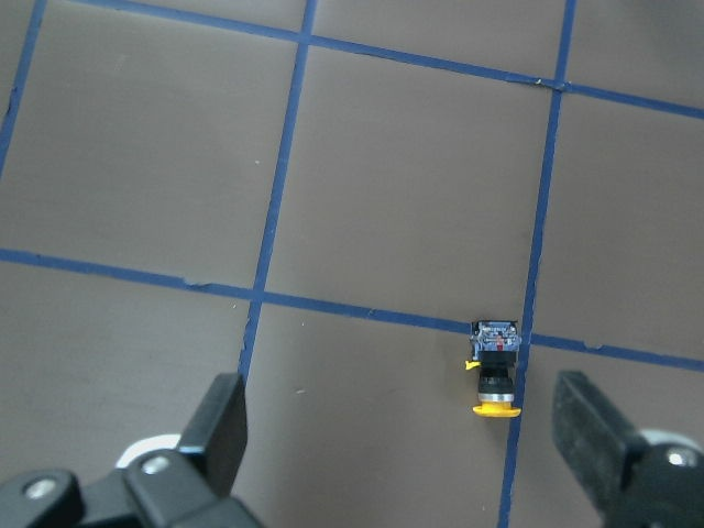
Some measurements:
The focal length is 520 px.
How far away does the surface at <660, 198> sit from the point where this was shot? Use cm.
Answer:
47.9 cm
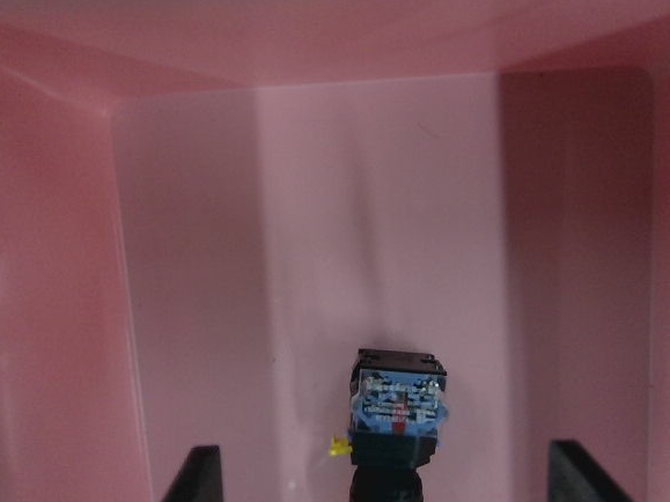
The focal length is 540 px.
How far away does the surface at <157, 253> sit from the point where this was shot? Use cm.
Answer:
22.3 cm
